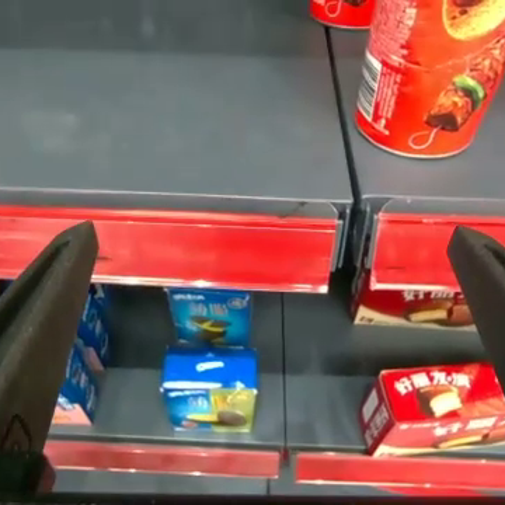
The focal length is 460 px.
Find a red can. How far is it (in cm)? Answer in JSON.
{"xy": [443, 41], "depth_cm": 19.7}
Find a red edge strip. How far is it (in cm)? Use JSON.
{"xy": [110, 456], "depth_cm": 55.2}
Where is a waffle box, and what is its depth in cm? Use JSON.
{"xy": [434, 407], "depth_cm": 46.2}
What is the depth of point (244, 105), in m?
0.272
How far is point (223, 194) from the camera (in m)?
0.225
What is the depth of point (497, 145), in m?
0.248
